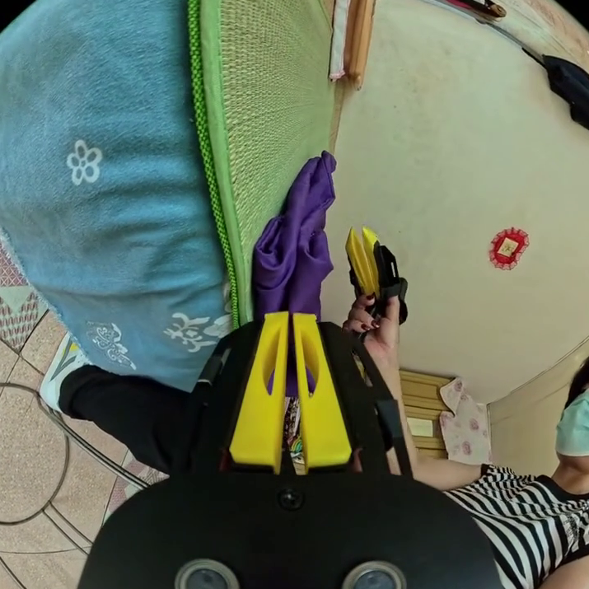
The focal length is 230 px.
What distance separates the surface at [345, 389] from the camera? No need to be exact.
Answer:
The surface at [345, 389] has a depth from the camera of 3 in.
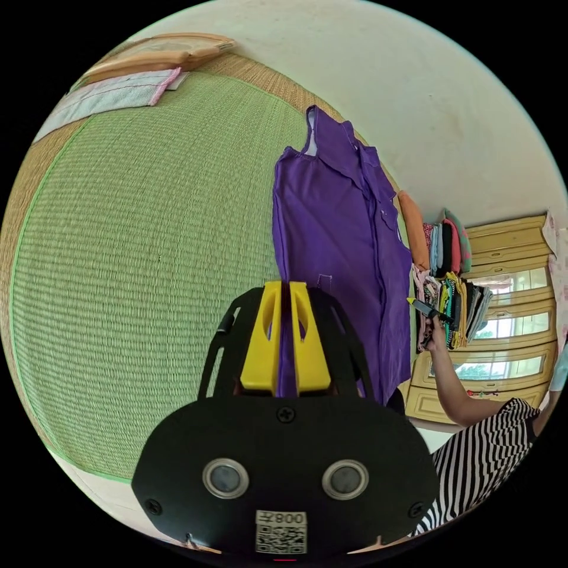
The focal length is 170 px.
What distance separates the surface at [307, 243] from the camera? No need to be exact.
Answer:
The surface at [307, 243] has a depth from the camera of 8 in.
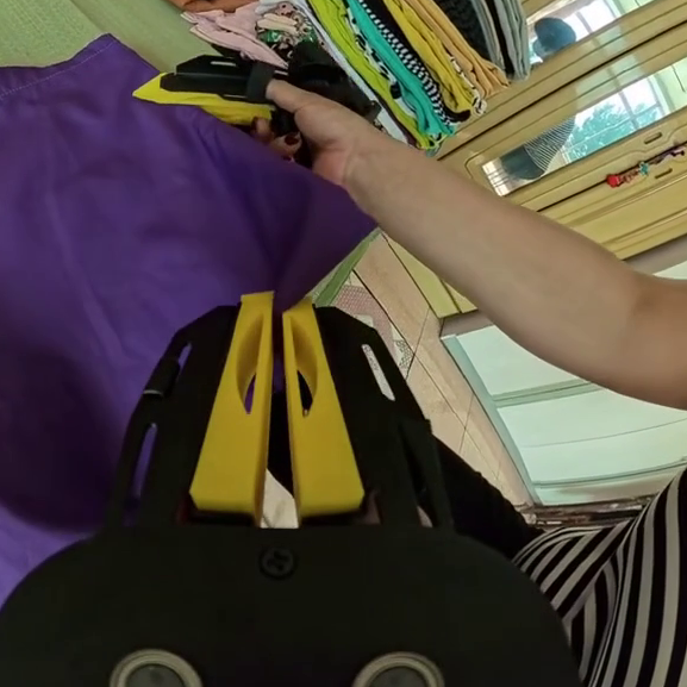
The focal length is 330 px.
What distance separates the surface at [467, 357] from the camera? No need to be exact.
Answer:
The surface at [467, 357] has a depth from the camera of 66 in.
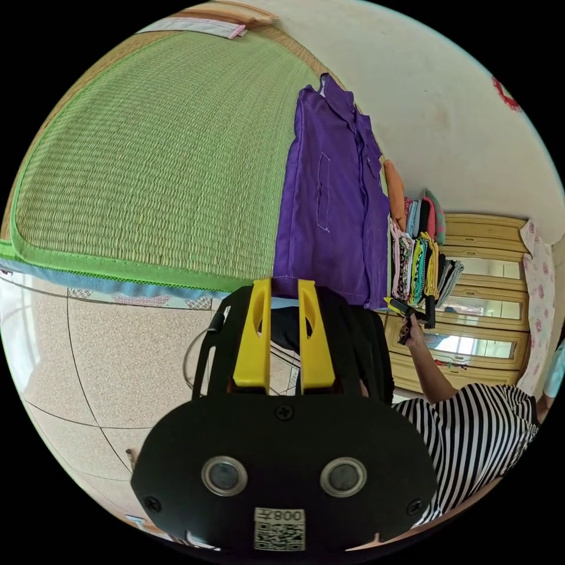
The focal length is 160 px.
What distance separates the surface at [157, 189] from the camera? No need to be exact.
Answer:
The surface at [157, 189] has a depth from the camera of 4 in.
